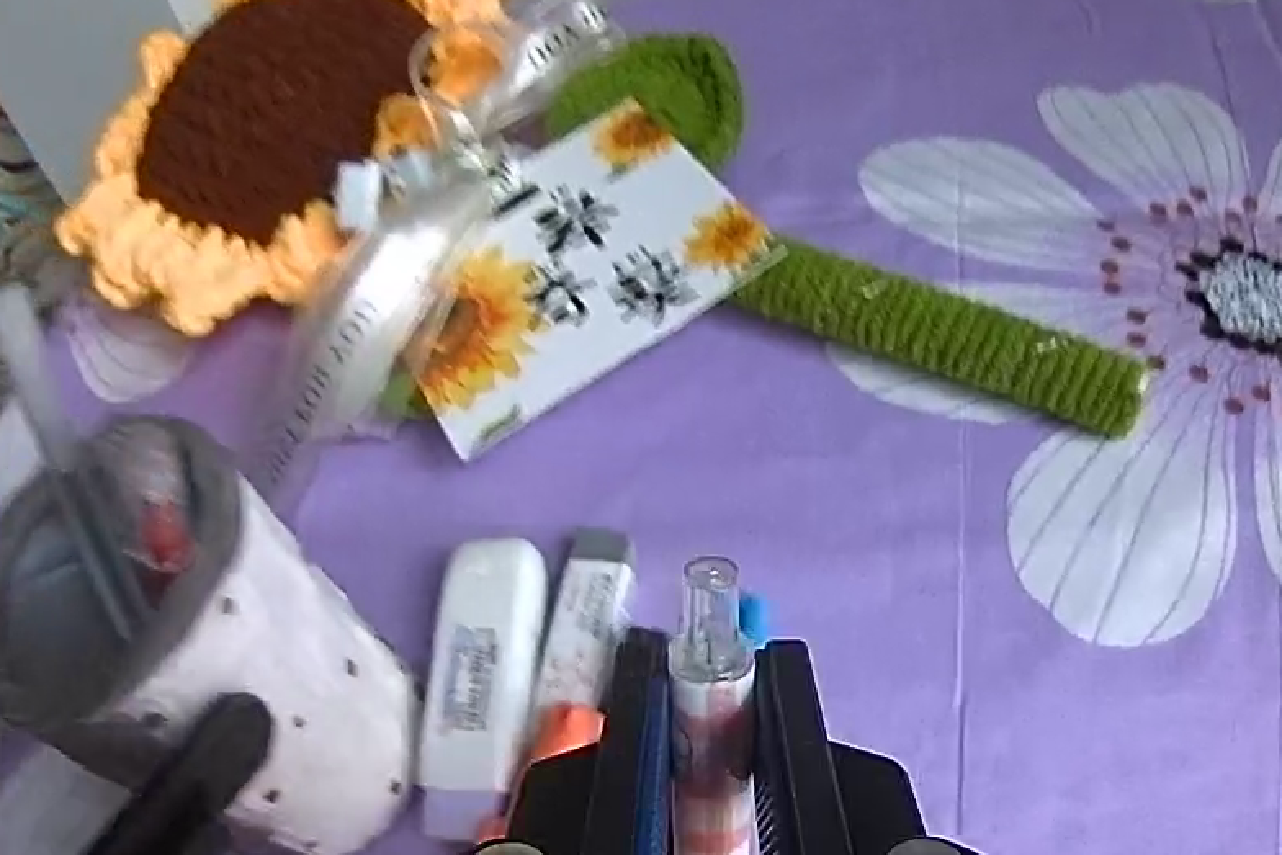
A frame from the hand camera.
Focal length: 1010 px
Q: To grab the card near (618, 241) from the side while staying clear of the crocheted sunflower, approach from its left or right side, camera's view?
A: Right
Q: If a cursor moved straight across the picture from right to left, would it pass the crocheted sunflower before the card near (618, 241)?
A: No
